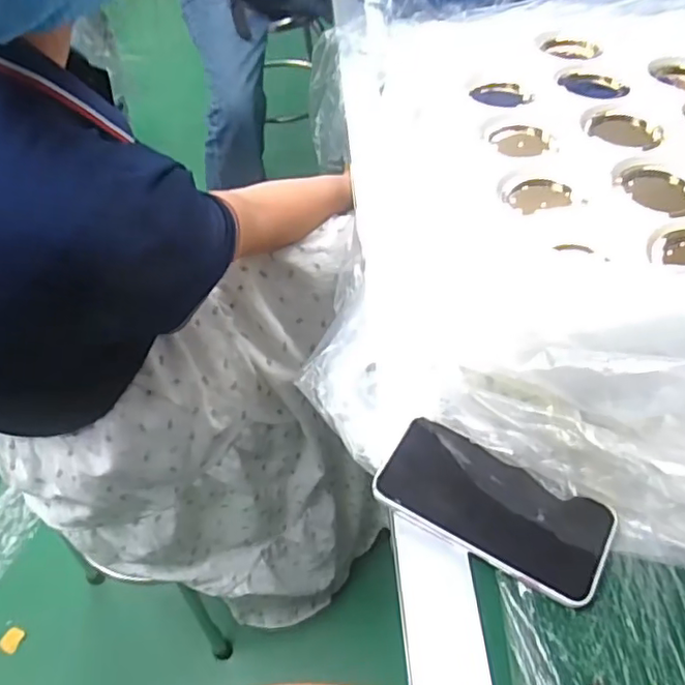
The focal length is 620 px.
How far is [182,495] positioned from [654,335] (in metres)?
0.542

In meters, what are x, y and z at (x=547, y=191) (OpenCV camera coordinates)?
(0.177, -0.130, 0.537)

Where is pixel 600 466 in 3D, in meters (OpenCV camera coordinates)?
(0.173, 0.083, 0.416)

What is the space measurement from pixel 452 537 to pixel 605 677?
12.2 centimetres

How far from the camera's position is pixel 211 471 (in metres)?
0.734

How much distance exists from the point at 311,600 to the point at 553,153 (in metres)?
0.895

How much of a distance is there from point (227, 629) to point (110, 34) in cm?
171.3

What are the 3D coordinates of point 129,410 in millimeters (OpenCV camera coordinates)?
(-214, 68, 627)

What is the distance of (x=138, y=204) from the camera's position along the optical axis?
41.5 cm

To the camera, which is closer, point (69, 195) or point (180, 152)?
point (69, 195)

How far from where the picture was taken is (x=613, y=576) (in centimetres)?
42.4

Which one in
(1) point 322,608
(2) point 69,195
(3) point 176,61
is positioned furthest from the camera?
(3) point 176,61

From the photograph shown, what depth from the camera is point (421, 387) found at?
509mm

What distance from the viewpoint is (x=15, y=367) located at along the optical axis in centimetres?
48.2

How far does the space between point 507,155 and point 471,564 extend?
36.7 cm

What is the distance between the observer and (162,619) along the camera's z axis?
118.0 cm

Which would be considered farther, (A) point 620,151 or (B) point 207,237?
(A) point 620,151

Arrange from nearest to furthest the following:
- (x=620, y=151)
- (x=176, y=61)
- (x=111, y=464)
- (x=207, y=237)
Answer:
(x=207, y=237) < (x=620, y=151) < (x=111, y=464) < (x=176, y=61)

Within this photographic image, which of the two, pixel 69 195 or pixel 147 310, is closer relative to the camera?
pixel 69 195

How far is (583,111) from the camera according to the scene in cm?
61.9

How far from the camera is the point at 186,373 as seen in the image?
0.665 meters

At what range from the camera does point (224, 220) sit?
53.0 centimetres

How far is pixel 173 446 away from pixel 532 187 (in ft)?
1.462
